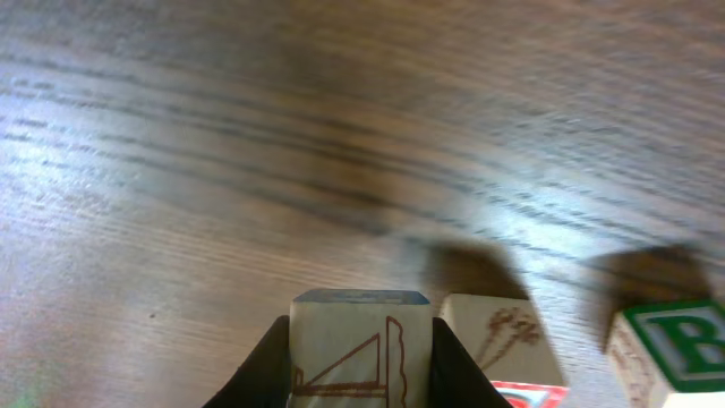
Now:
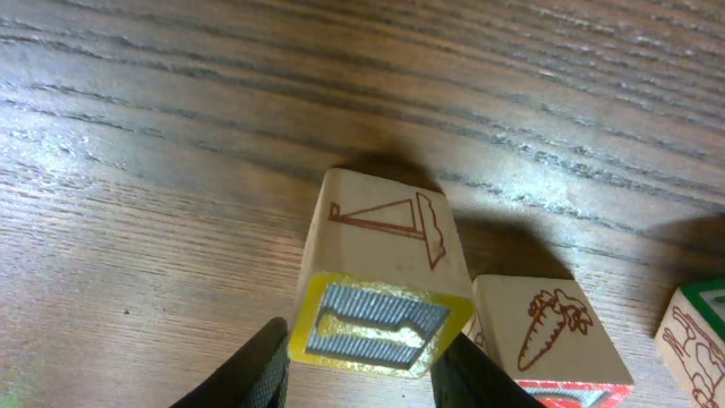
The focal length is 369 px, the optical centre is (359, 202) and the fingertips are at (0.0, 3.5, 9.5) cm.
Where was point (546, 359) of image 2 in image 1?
[499, 364]
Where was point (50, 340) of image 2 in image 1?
[84, 339]
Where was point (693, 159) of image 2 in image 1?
[616, 205]
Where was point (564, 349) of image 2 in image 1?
[515, 357]
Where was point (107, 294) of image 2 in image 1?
[137, 299]
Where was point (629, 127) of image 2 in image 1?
[560, 180]
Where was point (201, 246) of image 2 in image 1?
[221, 262]
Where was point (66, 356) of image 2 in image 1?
[95, 354]
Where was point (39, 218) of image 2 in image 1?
[90, 235]
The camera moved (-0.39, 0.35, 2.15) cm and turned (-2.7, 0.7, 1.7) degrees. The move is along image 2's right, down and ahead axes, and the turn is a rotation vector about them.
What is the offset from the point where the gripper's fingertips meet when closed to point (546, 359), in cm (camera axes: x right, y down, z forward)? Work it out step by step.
Same point in image 1: (499, 364)
Lens distortion: small
With the camera's turn undone = (499, 364) rotated by (2.7, -0.7, -1.7) degrees = (496, 339)
Parallax in x = 496 - 546 = -50 px
Pixels from centre = 496 - 359 = 137 px
Depth = (focal length * move right - pixels from centre * move ahead) / parallax = (369 * (-0.39) - 137 * 2.15) / (-50) = (-143.91 - 294.55) / (-50) = -438.46 / (-50) = 8.8 cm
Right of the camera = (x - centre x) * depth / focal length = (546 - 359) * 8.8 / 369 = 4.5 cm
Down from the camera = (y - centre y) * depth / focal length = (359 - 202) * 8.8 / 369 = 3.7 cm
Offset = (right, down, depth) - fingertips = (4.5, 3.7, 8.8) - (0.0, 3.5, 9.5) = (4.5, 0.2, -0.7) cm
Between the fingers? maybe
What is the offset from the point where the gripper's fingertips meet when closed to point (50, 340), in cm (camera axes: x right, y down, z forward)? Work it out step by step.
Same point in image 1: (84, 339)
Lens distortion: small
With the camera's turn undone = (84, 339) rotated by (2.7, -0.7, -1.7) degrees = (86, 329)
Parallax in x = 86 - 50 = 36 px
Pixels from centre = 86 - 359 = -273 px
Depth = (focal length * move right - pixels from centre * move ahead) / parallax = (369 * (-0.39) - (-273) * 2.15) / 36 = (-143.91 - (-586.95)) / 36 = 443.04 / 36 = 12.3 cm
Right of the camera = (x - centre x) * depth / focal length = (50 - 359) * 12.3 / 369 = -10.3 cm
Down from the camera = (y - centre y) * depth / focal length = (340 - 202) * 12.3 / 369 = 4.6 cm
Offset = (right, down, depth) - fingertips = (-10.3, 4.6, 12.3) - (0.0, 3.5, 9.5) = (-10.3, 1.1, 2.8) cm
Between the fingers? no
